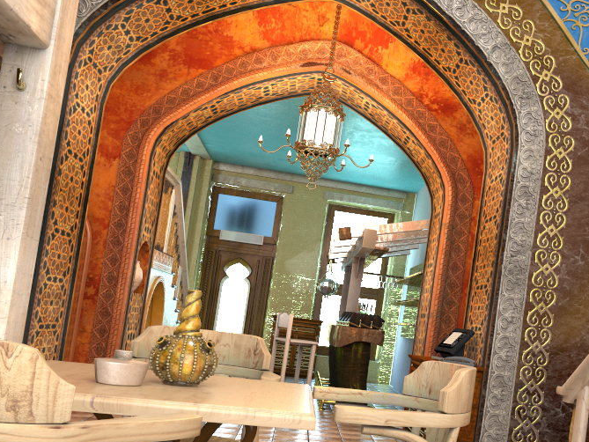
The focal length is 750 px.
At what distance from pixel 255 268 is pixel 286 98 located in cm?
724

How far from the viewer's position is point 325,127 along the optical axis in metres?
8.55

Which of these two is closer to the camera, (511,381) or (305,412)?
(305,412)

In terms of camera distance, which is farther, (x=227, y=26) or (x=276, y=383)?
(x=227, y=26)

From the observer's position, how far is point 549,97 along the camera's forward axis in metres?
6.44

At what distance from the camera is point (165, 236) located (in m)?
11.8

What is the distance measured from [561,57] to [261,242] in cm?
1146

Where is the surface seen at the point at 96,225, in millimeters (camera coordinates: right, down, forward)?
(-2209, 89, 9552)

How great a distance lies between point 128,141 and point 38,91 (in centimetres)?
543

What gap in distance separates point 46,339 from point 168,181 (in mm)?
4993

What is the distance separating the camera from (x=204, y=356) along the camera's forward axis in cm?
272

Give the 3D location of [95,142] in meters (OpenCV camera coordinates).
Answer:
(-1.72, -0.67, 7.46)

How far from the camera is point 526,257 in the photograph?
20.2 feet

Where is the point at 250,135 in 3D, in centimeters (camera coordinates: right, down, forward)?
(-77, -152, 1439)

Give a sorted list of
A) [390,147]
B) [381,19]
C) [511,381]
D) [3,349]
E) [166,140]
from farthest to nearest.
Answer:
[390,147], [166,140], [381,19], [511,381], [3,349]

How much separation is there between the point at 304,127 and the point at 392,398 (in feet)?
18.8

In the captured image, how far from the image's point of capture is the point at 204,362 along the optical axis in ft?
8.92

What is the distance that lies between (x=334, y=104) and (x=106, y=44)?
2742 millimetres

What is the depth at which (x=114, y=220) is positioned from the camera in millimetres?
9531

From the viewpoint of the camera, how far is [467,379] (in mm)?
2655

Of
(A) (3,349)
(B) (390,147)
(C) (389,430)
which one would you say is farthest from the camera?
(B) (390,147)

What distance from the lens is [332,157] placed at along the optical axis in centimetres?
882
